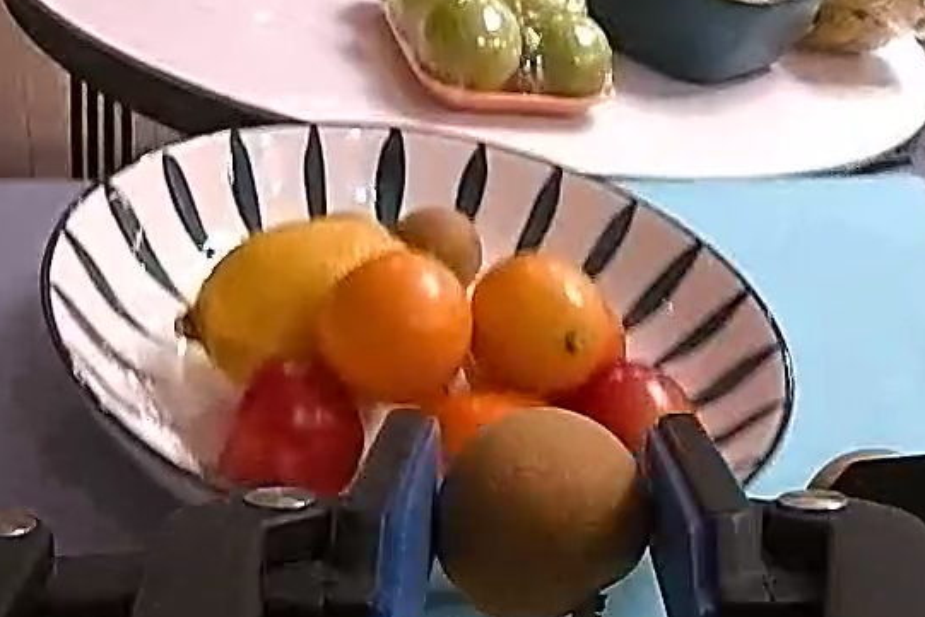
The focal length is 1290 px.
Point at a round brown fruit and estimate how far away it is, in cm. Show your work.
Pixel: (544, 517)
Opposite edges: (453, 582), (623, 446)
Span in the image = sqrt((623 - 453)^2 + (582 - 446)^2) = 218 px
Actual span: about 2.4 cm
Distance from the camera = focal length * actual span / span in the image = 1290 * 2.4 / 218 = 14.2 cm
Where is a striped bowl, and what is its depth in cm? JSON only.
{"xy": [135, 246], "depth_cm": 31.4}
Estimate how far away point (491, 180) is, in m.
0.376
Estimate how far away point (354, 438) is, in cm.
25.6
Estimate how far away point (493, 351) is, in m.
0.259
